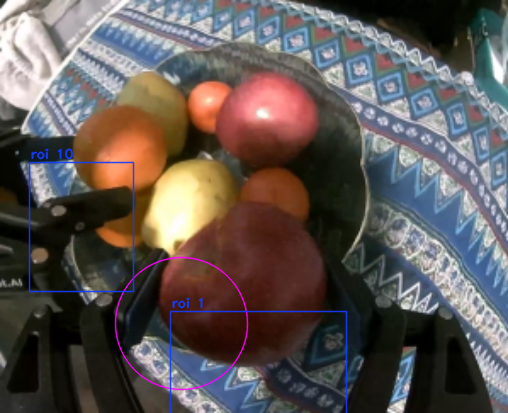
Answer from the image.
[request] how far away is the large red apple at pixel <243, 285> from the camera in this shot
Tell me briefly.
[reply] 77 mm.
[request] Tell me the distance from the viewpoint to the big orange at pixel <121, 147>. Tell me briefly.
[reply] Roughly 117 mm from the viewpoint.
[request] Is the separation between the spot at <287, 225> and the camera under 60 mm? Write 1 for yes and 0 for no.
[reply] 0
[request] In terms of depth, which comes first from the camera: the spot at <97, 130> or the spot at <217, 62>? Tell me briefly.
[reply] Should be the spot at <97, 130>.
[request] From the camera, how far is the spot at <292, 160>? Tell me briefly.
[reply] The depth is 155 mm.
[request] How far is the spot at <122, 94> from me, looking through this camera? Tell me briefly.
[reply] Roughly 161 mm from the viewpoint.
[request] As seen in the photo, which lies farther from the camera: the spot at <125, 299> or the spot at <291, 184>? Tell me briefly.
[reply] It's the spot at <291, 184>.
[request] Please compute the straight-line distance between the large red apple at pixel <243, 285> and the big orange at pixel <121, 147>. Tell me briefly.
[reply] They're about 101 mm apart.
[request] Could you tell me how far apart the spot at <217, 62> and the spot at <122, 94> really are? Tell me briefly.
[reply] Approximately 90 mm.
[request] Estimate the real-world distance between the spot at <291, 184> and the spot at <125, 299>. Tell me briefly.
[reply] The distance is about 111 mm.
